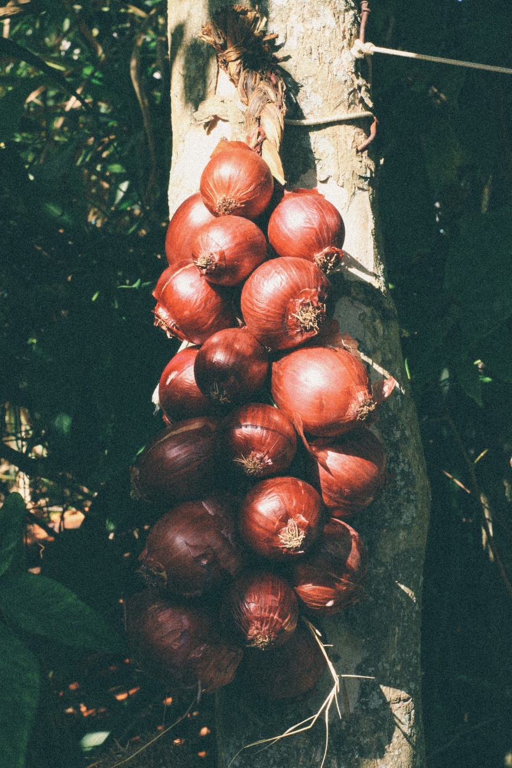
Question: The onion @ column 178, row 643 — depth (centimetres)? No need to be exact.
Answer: 50 cm

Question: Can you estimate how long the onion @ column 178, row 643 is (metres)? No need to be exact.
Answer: 0.09 m

